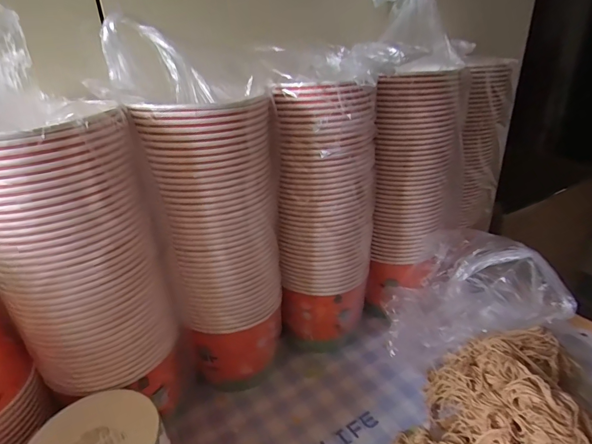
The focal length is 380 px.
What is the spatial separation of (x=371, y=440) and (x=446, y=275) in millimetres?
280

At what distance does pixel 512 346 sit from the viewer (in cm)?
53.7

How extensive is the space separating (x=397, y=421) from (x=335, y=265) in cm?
23.2

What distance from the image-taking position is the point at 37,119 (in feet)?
1.192

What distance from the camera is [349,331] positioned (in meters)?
0.651

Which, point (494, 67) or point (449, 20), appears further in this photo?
point (449, 20)

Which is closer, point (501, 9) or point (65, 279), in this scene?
point (65, 279)

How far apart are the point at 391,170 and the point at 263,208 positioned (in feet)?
0.744

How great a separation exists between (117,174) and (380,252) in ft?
1.426

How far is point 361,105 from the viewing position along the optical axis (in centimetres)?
46.3

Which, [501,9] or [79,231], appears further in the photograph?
[501,9]

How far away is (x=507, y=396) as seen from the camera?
0.479m

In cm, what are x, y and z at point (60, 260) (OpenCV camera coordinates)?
(-22.0, 3.6, 35.2)

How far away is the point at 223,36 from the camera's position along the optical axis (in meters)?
0.845

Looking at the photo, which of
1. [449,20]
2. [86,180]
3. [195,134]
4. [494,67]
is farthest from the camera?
[449,20]

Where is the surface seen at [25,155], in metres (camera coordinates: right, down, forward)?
(-0.222, -0.054, 0.310)

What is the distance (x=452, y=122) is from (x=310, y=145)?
0.230 meters

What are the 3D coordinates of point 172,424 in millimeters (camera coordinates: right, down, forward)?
(-174, 285, 532)

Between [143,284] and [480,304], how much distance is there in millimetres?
516

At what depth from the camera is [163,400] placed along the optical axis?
500 mm

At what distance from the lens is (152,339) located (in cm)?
45.6

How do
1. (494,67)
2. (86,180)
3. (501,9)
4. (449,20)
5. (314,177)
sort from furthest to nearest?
(449,20)
(501,9)
(494,67)
(314,177)
(86,180)

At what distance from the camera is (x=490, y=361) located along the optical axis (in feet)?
1.696
